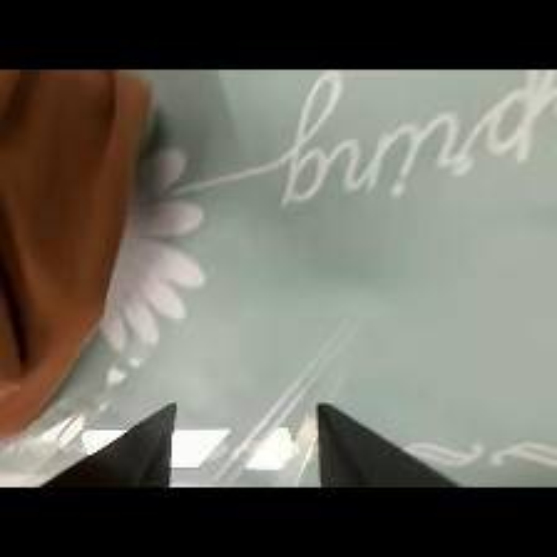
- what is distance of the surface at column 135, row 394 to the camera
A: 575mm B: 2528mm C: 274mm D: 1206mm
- C
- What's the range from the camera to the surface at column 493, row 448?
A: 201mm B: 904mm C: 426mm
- A
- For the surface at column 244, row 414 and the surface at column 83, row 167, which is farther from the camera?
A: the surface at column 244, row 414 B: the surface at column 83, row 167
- A
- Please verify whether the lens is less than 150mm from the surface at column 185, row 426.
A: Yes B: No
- B
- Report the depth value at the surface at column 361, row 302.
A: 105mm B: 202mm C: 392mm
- B
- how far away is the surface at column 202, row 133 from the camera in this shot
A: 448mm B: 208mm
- B
